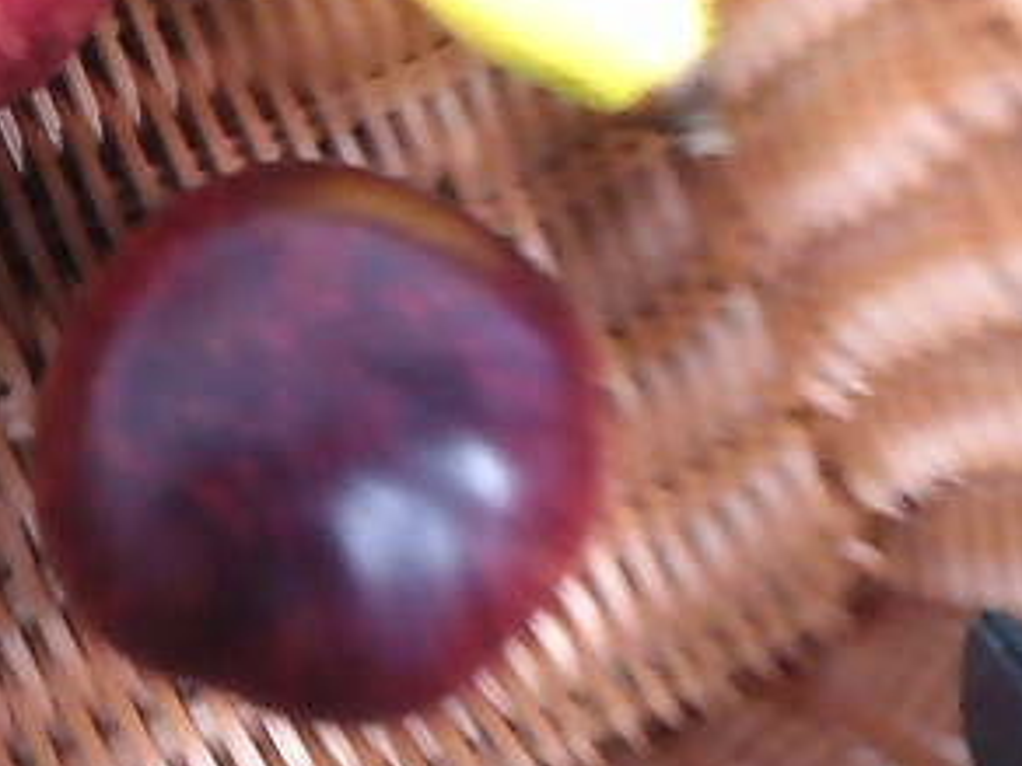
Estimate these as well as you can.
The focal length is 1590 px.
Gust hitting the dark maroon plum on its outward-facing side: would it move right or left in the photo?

right

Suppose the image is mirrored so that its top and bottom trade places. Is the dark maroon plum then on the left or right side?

left

